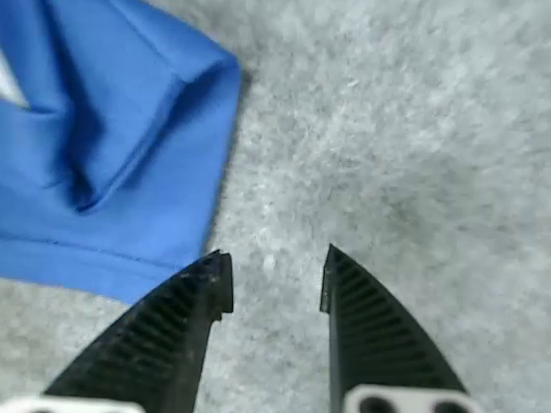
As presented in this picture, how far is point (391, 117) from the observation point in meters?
0.125

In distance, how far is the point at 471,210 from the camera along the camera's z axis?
13.8cm

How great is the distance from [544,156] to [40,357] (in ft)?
0.626

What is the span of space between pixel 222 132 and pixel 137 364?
6.6 centimetres

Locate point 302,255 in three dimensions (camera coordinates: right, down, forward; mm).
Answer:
(9, 16, 148)

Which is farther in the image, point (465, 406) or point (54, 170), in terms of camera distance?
point (54, 170)

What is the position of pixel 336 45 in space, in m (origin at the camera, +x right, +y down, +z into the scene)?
(0.016, -0.042, 0.116)

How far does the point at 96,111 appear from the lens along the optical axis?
125 millimetres

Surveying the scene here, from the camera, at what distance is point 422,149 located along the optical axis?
129mm

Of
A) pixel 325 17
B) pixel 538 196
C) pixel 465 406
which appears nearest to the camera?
pixel 465 406

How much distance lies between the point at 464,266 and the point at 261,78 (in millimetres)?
90

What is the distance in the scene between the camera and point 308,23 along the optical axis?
0.374 feet

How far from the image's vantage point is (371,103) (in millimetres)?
123

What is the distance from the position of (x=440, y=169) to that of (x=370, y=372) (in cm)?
6.9

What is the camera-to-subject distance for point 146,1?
112 mm

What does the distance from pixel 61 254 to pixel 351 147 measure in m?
0.102

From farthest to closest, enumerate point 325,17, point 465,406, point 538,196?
point 538,196
point 325,17
point 465,406

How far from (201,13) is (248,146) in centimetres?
3.7

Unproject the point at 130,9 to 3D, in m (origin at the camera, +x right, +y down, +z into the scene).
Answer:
(-0.036, -0.050, 0.111)

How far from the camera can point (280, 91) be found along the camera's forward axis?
0.123 m

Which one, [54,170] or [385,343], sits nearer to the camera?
[385,343]

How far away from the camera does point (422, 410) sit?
0.076 metres

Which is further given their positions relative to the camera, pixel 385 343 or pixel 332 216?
pixel 332 216
